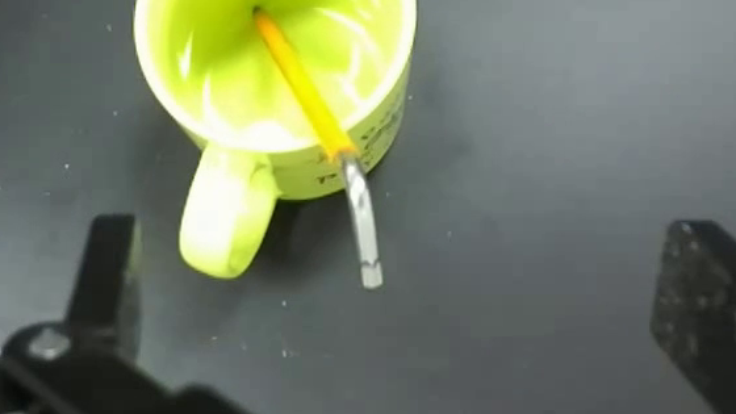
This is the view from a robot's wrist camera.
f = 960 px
Which one is deeper in the image, the surface at (233, 167) or the surface at (542, 189)?
A) the surface at (233, 167)
B) the surface at (542, 189)

B)

What's the camera depth reading for the surface at (497, 397)?
A) 1662 millimetres
B) 775 millimetres
C) 362 millimetres

C)

Along the viewing direction, how far away is the surface at (99, 109)?
A) 194 millimetres
B) 377 millimetres
C) 733 millimetres

B)

Find the real distance, not the image one, between the surface at (581, 9) and the surface at (99, 109).
A) 113 millimetres
B) 193 millimetres

B)

depth from camera for the surface at (276, 366)
A) 362 millimetres
B) 255 millimetres

A)

Please report the distance between the lens and the surface at (429, 316).
A) 366 millimetres
B) 233 millimetres

A)

What's the z-distance of the surface at (581, 9) from the camera?
A) 1668 millimetres
B) 385 millimetres
C) 185 millimetres
D) 801 millimetres

B)

